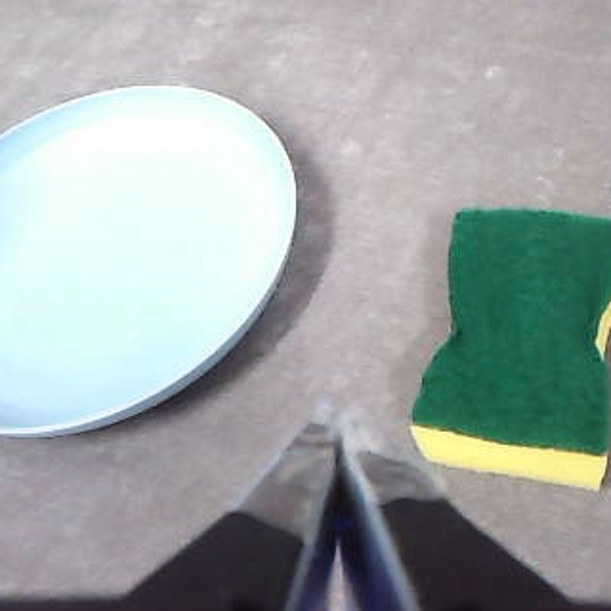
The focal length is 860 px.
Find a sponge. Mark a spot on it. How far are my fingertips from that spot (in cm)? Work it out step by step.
Where the fingertips would meet: at (339, 434), depth ≈ 13.4 cm
Sponge: at (518, 390), depth ≈ 29.0 cm
Forward = object depth - fingertip depth = 29.0 - 13.4 = 15.6 cm
Right of the fingertips ≈ 6.0 cm
Down from the fingertips ≈ 1.5 cm
Straight-line distance = √(forward² + right² + down²) = √(15.6² + 6.0² + 1.5²) = 16.8 cm
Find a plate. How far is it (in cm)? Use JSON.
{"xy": [102, 251], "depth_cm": 42.1}
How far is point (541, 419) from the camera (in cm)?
28.3
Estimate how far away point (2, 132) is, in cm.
45.7
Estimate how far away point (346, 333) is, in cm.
37.2
